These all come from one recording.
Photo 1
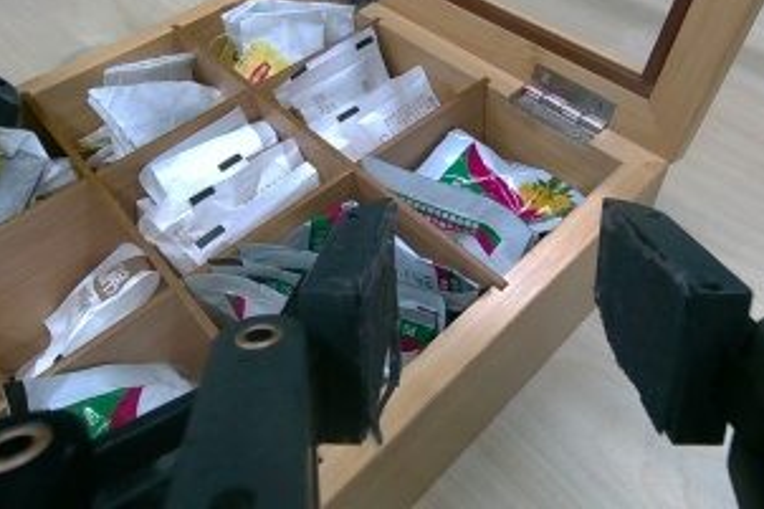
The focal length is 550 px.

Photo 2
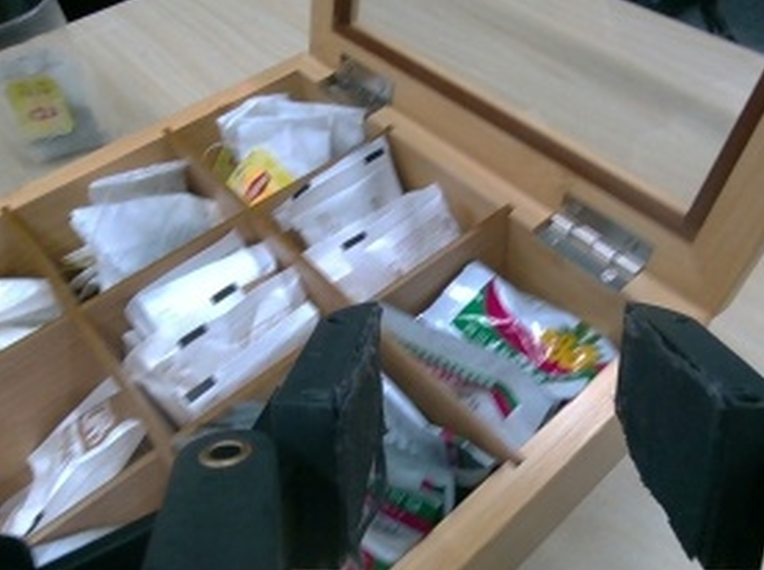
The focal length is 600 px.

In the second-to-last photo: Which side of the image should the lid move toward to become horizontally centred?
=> left
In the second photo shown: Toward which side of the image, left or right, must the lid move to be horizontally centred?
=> left
